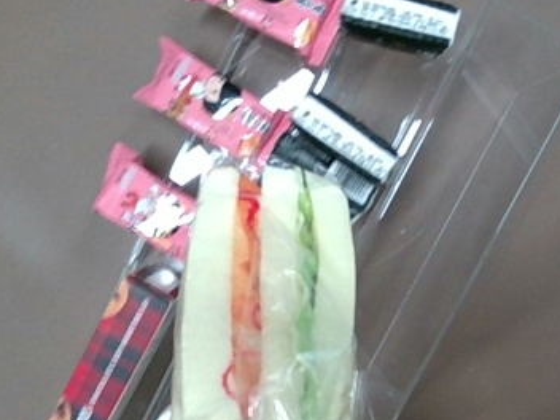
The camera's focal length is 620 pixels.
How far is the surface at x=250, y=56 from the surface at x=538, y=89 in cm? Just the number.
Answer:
24.9
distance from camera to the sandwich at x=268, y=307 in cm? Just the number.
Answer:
16.2
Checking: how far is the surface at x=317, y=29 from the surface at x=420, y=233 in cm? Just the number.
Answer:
19.3
